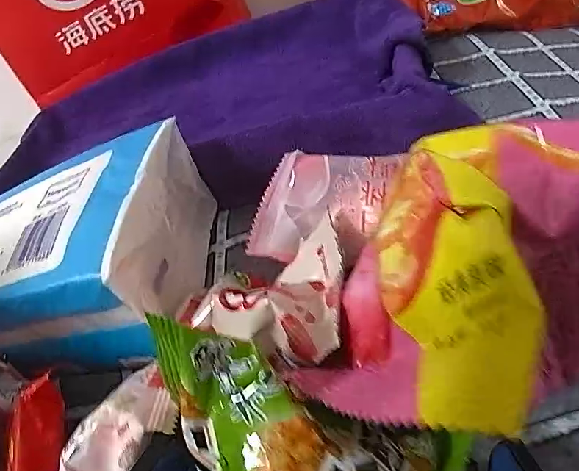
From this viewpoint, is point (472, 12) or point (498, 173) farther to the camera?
point (472, 12)

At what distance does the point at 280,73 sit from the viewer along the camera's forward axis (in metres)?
0.32

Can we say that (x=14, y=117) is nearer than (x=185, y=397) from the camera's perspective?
No

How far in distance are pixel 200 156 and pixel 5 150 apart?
47.4 cm

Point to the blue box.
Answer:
(49, 256)

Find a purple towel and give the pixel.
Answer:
[270, 87]

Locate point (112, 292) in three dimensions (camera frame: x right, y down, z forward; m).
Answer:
(-0.056, 0.016, 0.135)

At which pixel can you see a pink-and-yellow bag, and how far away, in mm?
(483, 278), 60 mm

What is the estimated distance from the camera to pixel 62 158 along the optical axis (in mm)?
369

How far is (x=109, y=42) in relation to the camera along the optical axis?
38.2 centimetres

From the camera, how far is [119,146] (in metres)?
0.18

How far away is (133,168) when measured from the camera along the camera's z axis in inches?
6.46

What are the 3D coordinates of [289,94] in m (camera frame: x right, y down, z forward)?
(-0.002, -0.094, 0.292)

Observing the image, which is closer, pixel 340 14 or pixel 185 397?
pixel 185 397

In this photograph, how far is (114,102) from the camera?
0.39 meters

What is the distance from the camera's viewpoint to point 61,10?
0.35 metres

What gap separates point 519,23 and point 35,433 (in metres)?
0.37

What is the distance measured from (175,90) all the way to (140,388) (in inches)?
11.64

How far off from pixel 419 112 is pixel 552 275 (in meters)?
0.12

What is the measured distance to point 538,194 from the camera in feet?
0.25
